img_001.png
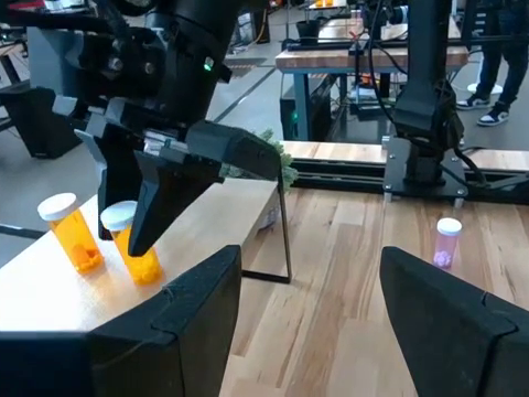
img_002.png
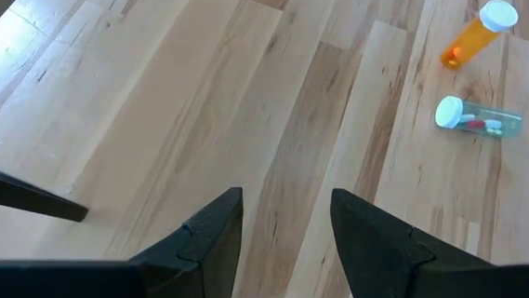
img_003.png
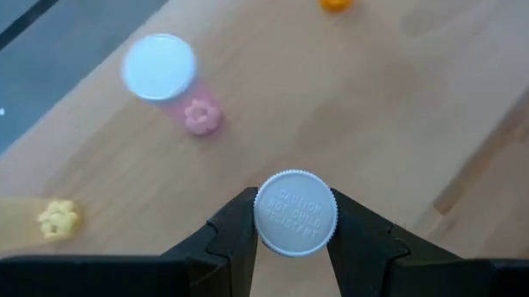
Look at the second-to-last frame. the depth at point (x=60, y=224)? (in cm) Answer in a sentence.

Seen from the camera, point (x=60, y=224) lies at a depth of 21.9 cm.

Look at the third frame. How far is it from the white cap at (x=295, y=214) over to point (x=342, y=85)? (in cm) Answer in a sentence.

The distance from the white cap at (x=295, y=214) to point (x=342, y=85) is 9.5 cm.

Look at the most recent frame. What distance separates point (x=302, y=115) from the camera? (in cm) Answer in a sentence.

The camera sees point (x=302, y=115) at a depth of 15.7 cm.

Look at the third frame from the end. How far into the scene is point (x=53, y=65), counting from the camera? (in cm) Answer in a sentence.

The estimated depth of point (x=53, y=65) from the camera is 22.6 cm.

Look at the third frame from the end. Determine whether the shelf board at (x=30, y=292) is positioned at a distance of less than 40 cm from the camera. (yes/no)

Yes.

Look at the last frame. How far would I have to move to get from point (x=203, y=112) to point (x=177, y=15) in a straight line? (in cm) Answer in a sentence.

In the real scene, point (x=203, y=112) and point (x=177, y=15) are separated by 7.2 cm, point to point.

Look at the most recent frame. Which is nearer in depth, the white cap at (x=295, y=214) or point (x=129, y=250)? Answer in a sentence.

Depth-wise, of the white cap at (x=295, y=214) and point (x=129, y=250), the nearer is the white cap at (x=295, y=214).

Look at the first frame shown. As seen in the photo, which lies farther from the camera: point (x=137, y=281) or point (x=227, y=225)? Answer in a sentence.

Between point (x=227, y=225) and point (x=137, y=281), the one that lies farther from the camera is point (x=227, y=225).

